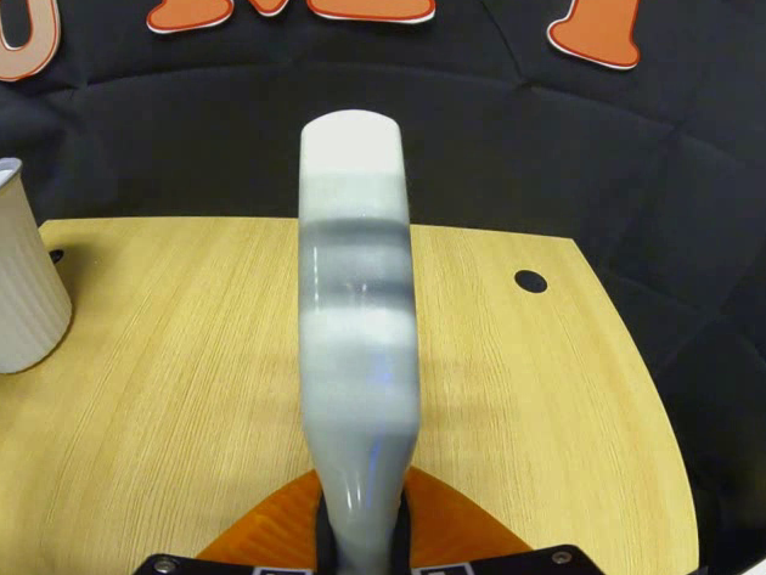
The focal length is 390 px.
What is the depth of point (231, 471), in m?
0.309
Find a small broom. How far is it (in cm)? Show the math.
Location: (355, 299)
Edges: (302, 414), (420, 409)
Apparent size = sqrt((420 - 302)^2 + (414 - 409)^2) = 118 px
True size ≈ 3.5 cm
Depth = focal length * true size / apparent size = 390 * 3.5 / 118 = 11.6 cm
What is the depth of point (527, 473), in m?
0.311
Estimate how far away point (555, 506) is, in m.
0.279
